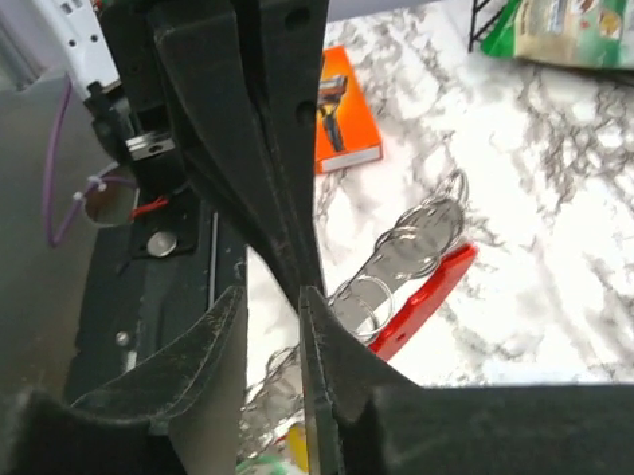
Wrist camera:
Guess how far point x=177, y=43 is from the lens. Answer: 134 millimetres.
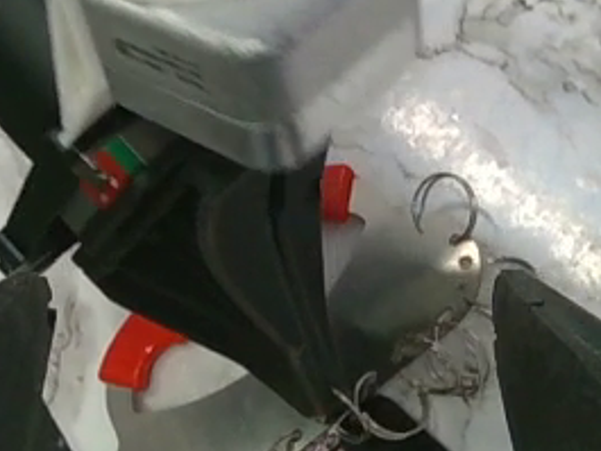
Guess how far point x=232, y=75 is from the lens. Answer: 120 millimetres.
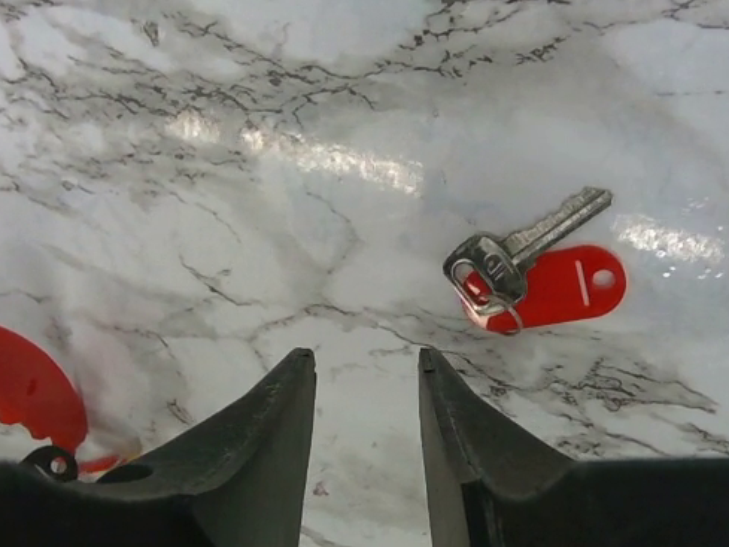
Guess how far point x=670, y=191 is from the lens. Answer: 154 millimetres.
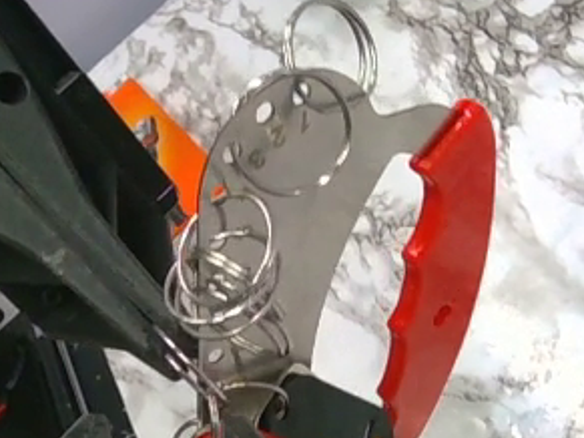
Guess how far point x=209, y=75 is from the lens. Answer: 648 millimetres.
